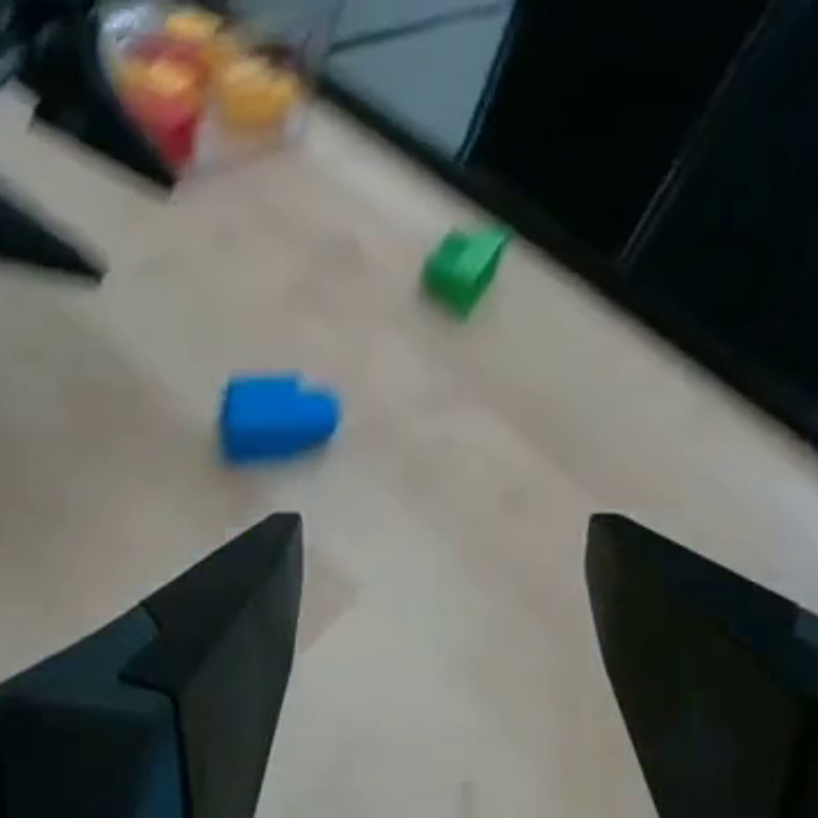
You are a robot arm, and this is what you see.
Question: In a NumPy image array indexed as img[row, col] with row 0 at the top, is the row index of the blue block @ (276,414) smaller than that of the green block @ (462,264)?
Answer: no

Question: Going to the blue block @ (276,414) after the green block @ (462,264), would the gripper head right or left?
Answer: left

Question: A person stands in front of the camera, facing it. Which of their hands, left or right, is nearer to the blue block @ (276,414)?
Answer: right

